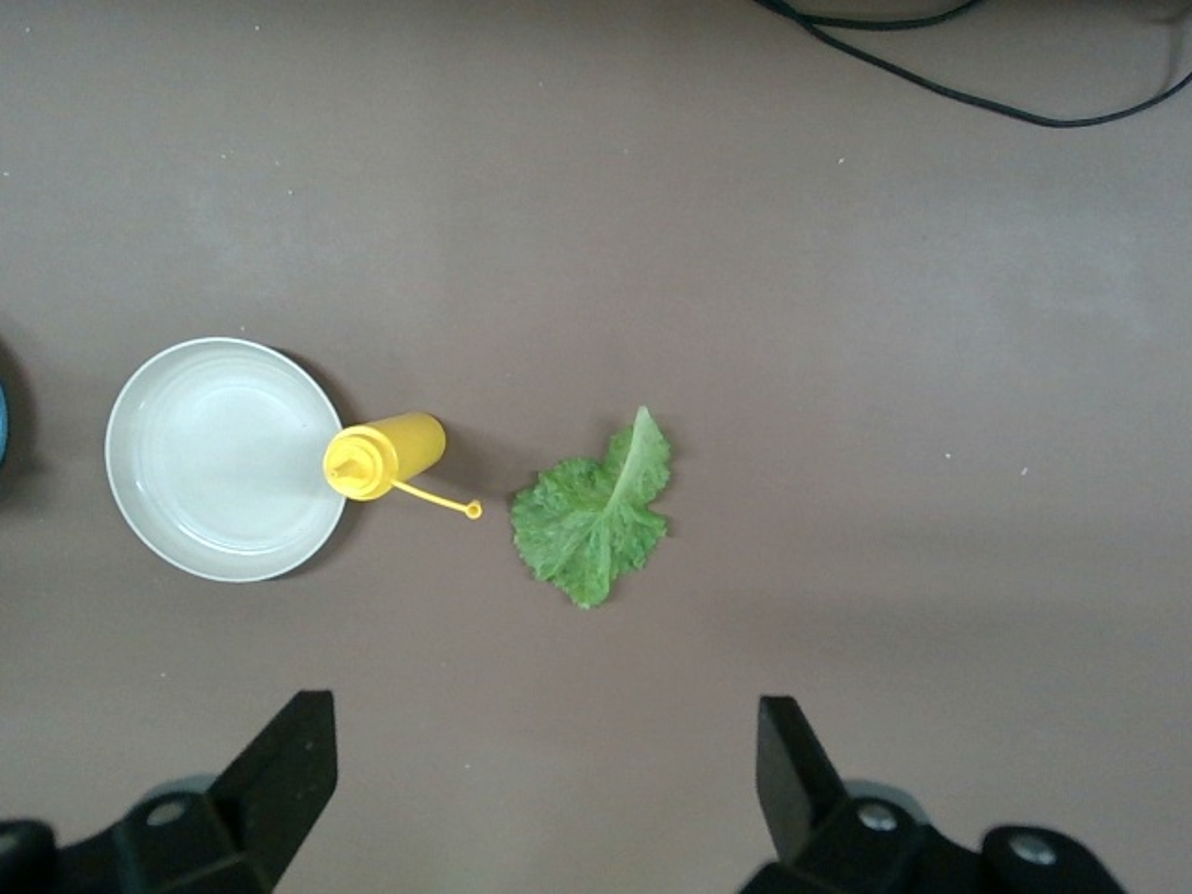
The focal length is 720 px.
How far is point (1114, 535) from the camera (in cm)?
59.3
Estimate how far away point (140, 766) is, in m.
0.638
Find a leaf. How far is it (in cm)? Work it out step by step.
Position in the image: (585, 522)
Edges: (529, 565), (669, 473)
Size in the image = √((669 − 529)² + (565 − 473)²) = 168 px
Physical size ≈ 13.9 cm
Depth = focal length × physical size ÷ size in the image = 720 × 13.9 ÷ 168 = 59.6 cm
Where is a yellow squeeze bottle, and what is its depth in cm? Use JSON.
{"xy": [375, 457], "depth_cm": 44.2}
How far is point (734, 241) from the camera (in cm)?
56.7
